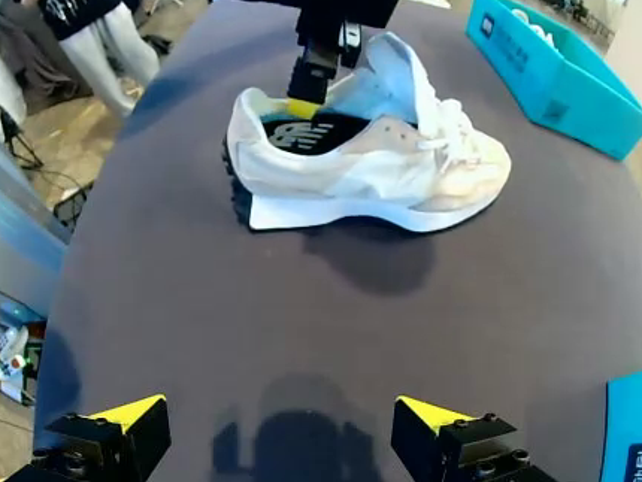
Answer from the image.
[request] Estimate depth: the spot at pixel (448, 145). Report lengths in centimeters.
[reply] Somewhere near 24.5 cm.
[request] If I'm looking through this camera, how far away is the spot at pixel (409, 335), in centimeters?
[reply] Depth: 25.2 cm.
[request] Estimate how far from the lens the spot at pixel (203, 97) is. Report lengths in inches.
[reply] 16.1 in from the camera.
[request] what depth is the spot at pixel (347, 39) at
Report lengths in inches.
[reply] Its depth is about 5.7 in.
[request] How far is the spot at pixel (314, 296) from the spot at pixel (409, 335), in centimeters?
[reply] Around 8.9 cm.
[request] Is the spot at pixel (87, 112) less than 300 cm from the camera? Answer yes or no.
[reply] Yes.
